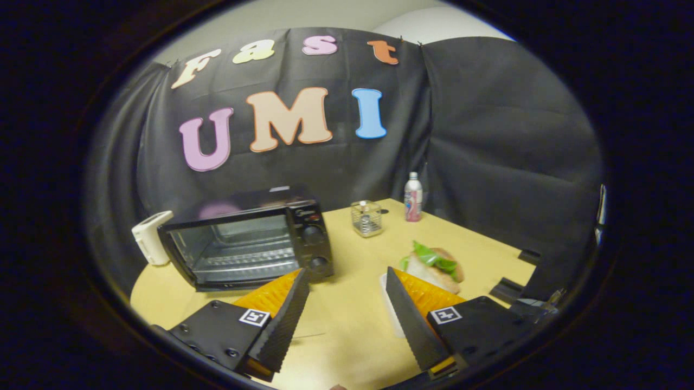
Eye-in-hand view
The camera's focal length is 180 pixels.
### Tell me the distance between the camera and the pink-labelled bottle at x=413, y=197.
approximately 609 mm

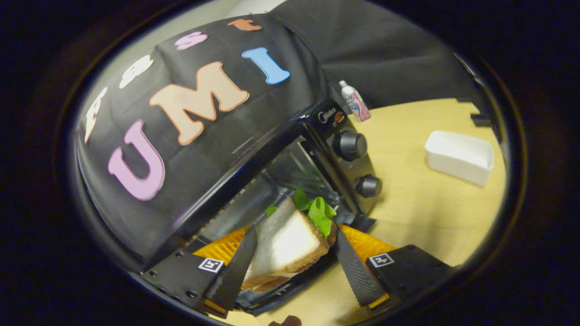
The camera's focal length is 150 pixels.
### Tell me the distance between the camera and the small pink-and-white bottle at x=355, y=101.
approximately 474 mm

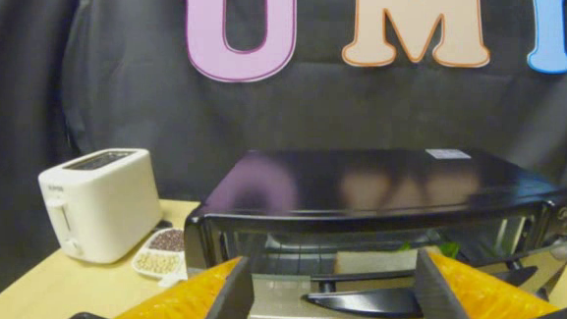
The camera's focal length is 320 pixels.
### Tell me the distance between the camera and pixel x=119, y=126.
approximately 752 mm

